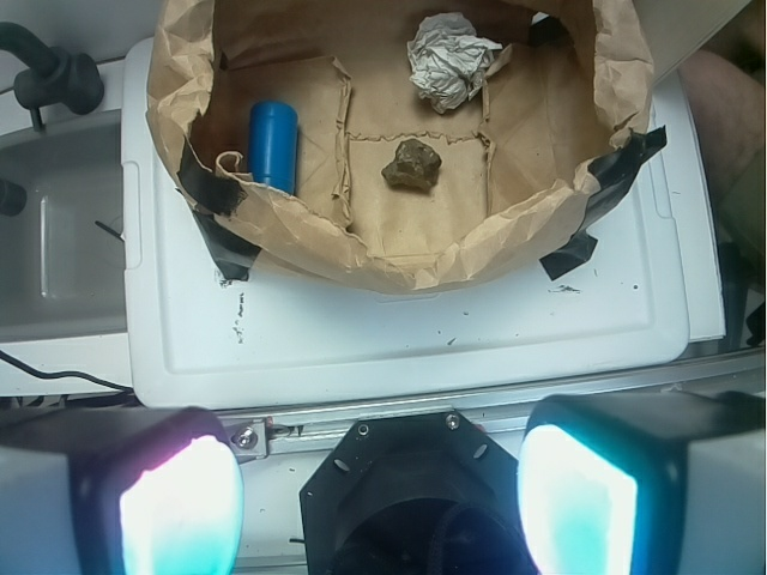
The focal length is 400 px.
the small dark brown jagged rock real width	36mm
